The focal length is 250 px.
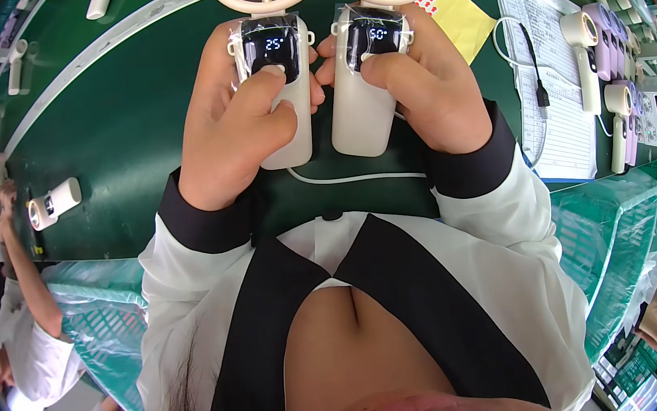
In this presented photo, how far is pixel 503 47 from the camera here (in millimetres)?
203

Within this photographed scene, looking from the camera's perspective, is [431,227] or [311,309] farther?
[431,227]

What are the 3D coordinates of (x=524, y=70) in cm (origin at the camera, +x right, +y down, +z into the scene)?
(24.6, -16.7, 20.7)

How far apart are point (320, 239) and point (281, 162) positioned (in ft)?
0.238

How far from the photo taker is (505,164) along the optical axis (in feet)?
0.517

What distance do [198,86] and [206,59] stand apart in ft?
0.054

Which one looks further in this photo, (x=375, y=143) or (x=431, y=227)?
(x=431, y=227)

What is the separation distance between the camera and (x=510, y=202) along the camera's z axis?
174 mm

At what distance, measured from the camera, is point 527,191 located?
0.589 feet

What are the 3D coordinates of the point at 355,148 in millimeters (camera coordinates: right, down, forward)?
(20, -42, 181)

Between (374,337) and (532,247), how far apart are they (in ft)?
0.586

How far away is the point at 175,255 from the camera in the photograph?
0.181 m

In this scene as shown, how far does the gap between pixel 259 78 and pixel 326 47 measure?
6.1 cm

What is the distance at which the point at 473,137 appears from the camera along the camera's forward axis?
0.133 meters

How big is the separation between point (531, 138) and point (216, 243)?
0.363 meters

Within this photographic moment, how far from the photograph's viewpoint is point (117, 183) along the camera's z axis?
0.796ft

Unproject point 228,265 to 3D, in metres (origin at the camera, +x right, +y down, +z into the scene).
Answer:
(-0.091, 0.055, 0.213)

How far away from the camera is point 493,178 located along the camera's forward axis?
15.9 cm

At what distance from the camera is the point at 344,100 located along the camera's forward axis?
156 millimetres

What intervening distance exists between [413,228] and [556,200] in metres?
0.389
